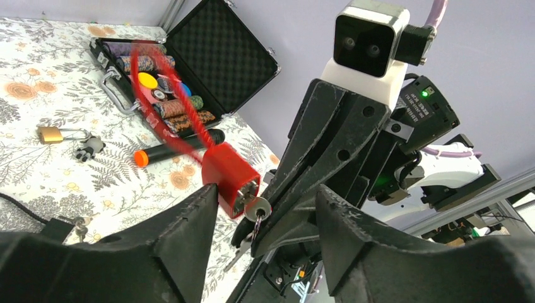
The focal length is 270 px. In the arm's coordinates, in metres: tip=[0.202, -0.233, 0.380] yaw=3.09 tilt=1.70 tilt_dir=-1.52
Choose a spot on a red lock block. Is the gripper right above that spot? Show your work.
Red lock block: at (229, 177)
Going straight down, the gripper lands at: (261, 191)
Error right in the picture ~ -0.023 m
Error up in the picture ~ -0.005 m, after correcting for the viewing angle (in raw pixels, the point is above the landing spot)
Picture right, in the arm's axes = (cos(yaw), sin(yaw)) = (cos(3.09), sin(3.09)) = (-0.999, 0.052)
Picture up, in the arm's axes = (-sin(yaw), cos(yaw)) = (-0.052, -0.999)
Move = error right * picture right + error up * picture up = -0.023 * (-0.999, 0.052) + (-0.005) * (-0.052, -0.999) = (0.023, 0.004) m
Target = tip + move = (0.202, -0.233) + (0.023, 0.004) = (0.225, -0.229) m
Length of the move = sqrt(0.023**2 + 0.004**2) = 0.023 m
Lined up (within 0.02 m)? 0.023 >= 0.02, so no
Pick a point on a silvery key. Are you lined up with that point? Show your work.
Silvery key: at (257, 209)
Going straight down, the gripper lands at: (261, 191)
Error right in the picture ~ 0.001 m
Error up in the picture ~ -0.010 m
Picture right, in the arm's axes = (cos(yaw), sin(yaw)) = (cos(3.09), sin(3.09)) = (-0.999, 0.052)
Picture up, in the arm's axes = (-sin(yaw), cos(yaw)) = (-0.052, -0.999)
Move = error right * picture right + error up * picture up = 0.001 * (-0.999, 0.052) + (-0.010) * (-0.052, -0.999) = (0.000, 0.010) m
Target = tip + move = (0.202, -0.233) + (0.000, 0.010) = (0.202, -0.223) m
Length of the move = sqrt(0.000**2 + 0.010**2) = 0.010 m
Lined up (within 0.02 m)? 0.010 < 0.02, so yes
